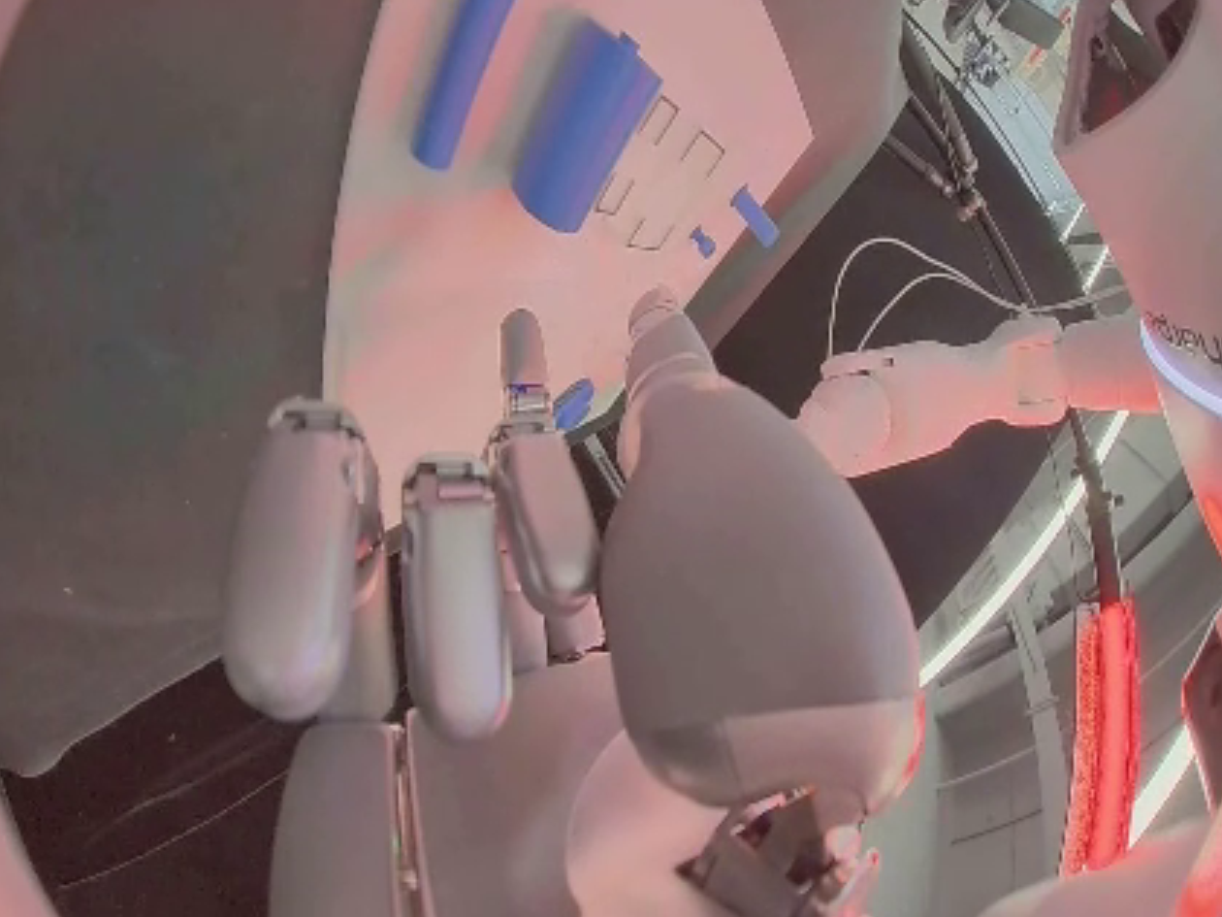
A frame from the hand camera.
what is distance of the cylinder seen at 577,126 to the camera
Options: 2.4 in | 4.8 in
4.8 in
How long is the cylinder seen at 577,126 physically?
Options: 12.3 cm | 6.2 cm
6.2 cm
